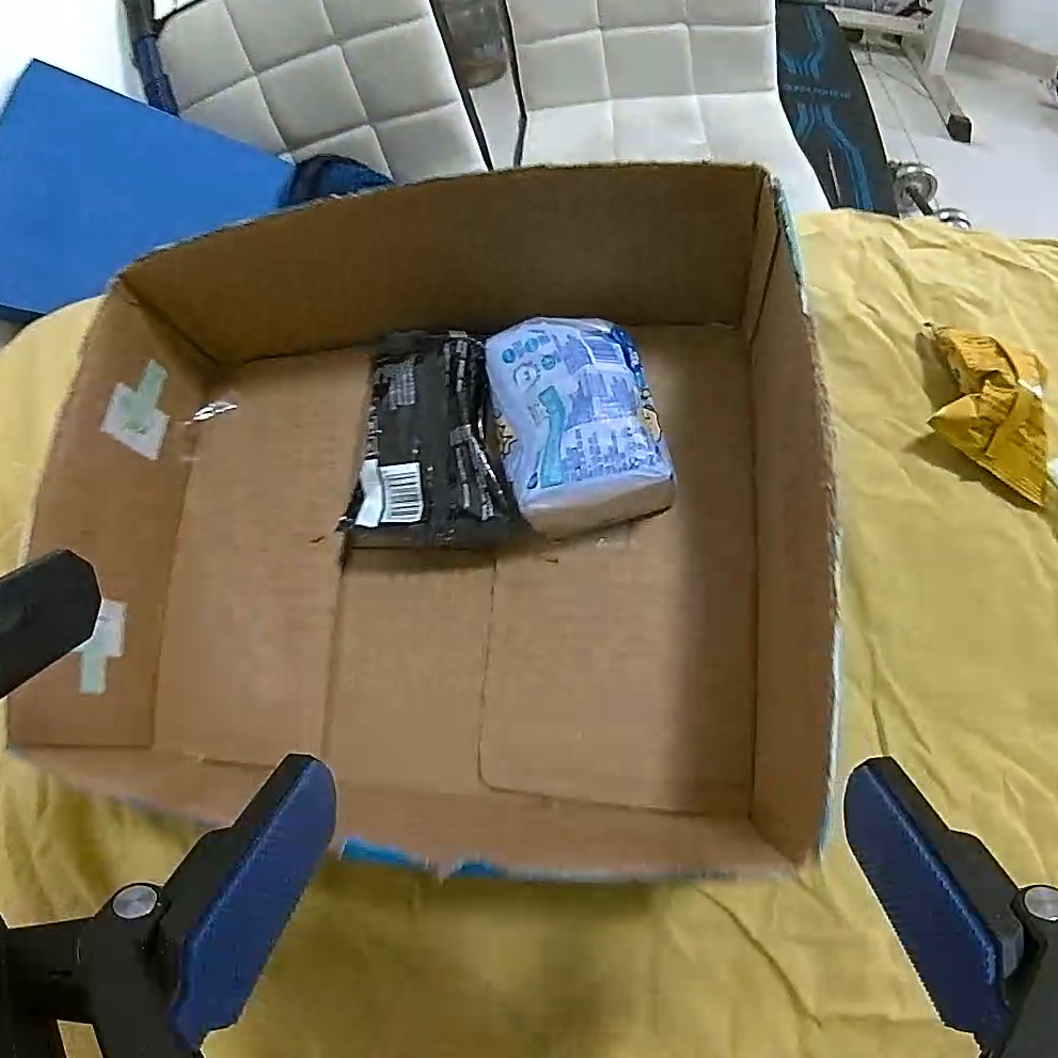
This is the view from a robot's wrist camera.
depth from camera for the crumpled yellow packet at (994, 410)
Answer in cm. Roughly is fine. 27 cm
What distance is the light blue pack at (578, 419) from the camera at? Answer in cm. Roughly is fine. 27 cm
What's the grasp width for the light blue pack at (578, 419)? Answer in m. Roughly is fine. 0.07 m
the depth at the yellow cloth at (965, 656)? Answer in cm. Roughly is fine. 27 cm
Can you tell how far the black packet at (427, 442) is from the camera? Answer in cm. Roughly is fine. 30 cm
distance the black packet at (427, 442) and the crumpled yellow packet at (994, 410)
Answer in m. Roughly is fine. 0.27 m
